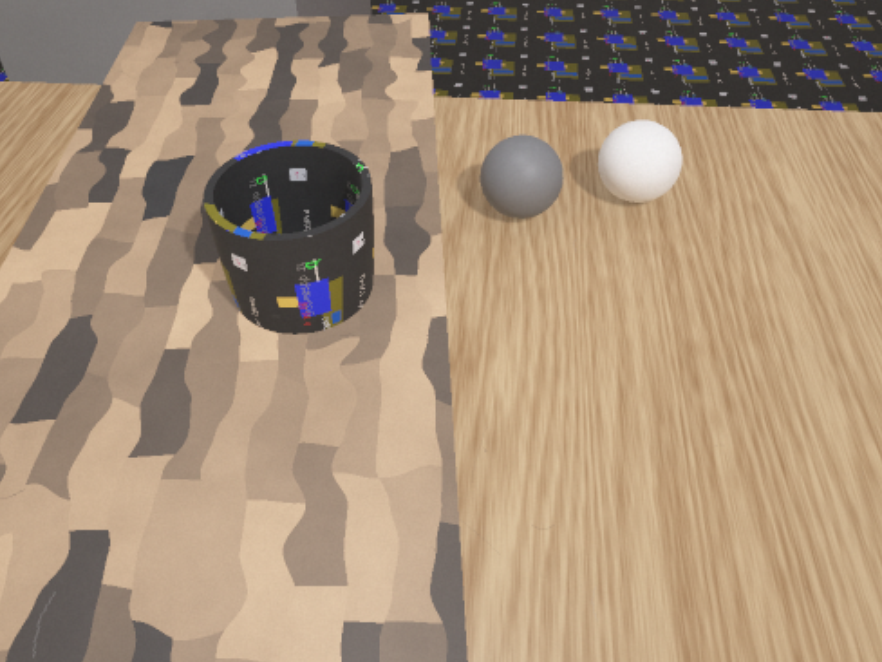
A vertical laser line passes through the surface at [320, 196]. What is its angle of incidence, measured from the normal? 88 degrees.
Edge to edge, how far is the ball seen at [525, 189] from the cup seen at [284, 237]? 67 millimeters.
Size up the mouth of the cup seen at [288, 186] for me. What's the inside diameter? 65 millimeters.
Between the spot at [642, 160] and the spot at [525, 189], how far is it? 62 millimeters.
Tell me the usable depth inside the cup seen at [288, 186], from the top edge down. 54 millimeters.
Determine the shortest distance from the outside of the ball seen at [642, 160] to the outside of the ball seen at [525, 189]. 22 millimeters.
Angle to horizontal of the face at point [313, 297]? 87 degrees.
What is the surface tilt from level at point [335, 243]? 89 degrees.
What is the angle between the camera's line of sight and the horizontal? 47 degrees.
